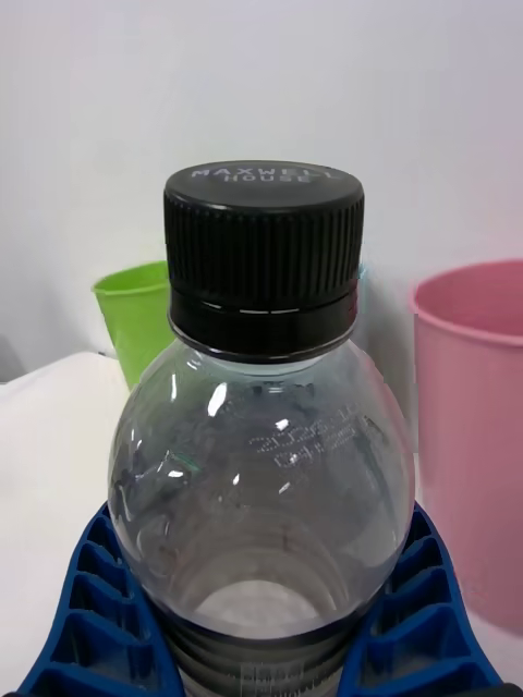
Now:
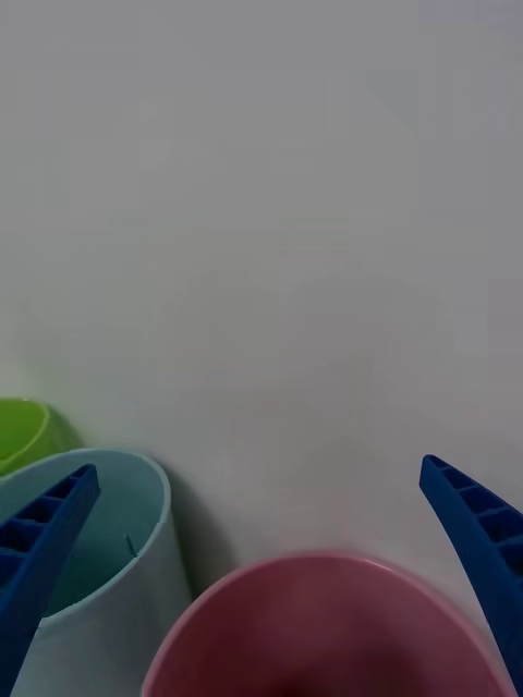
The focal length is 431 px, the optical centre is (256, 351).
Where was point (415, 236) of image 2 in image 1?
out of view
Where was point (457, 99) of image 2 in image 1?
out of view
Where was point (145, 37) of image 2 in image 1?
out of view
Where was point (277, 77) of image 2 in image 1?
out of view
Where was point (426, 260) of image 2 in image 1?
out of view
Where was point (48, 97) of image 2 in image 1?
out of view
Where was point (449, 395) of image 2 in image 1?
out of view
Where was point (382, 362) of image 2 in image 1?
out of view
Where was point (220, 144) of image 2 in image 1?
out of view
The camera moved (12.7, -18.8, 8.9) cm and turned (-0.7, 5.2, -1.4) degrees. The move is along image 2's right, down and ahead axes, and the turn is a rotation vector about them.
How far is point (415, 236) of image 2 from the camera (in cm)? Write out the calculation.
In image 1: out of view, so can't triangulate
Depth ≈ 17.1 cm
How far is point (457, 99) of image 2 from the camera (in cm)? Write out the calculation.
In image 1: out of view, so can't triangulate
Depth ≈ 14.6 cm
